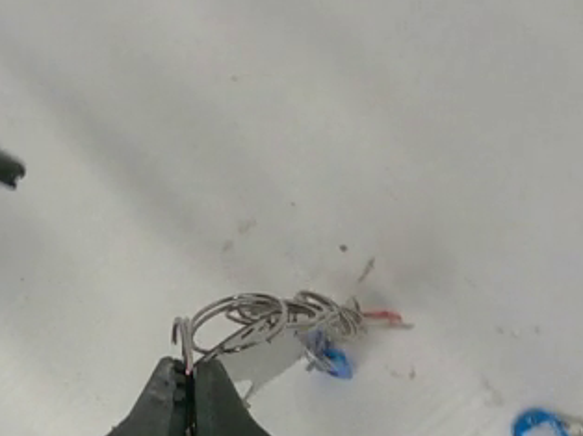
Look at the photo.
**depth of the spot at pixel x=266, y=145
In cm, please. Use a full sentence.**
The distance between the lens and the spot at pixel x=266, y=145 is 39.3 centimetres.

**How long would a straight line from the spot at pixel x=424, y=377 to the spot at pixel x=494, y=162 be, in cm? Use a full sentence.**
In the real scene, the spot at pixel x=424, y=377 and the spot at pixel x=494, y=162 are separated by 11.3 centimetres, point to point.

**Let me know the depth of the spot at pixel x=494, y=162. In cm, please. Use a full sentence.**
The estimated depth of the spot at pixel x=494, y=162 from the camera is 37.8 centimetres.

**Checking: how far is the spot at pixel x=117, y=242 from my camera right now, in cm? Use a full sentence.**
Looking through the camera, the spot at pixel x=117, y=242 is about 39.3 centimetres away.

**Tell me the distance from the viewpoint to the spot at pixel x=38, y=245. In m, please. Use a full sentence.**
The z-distance from the camera to the spot at pixel x=38, y=245 is 0.399 metres.

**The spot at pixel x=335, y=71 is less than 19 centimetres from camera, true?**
No.

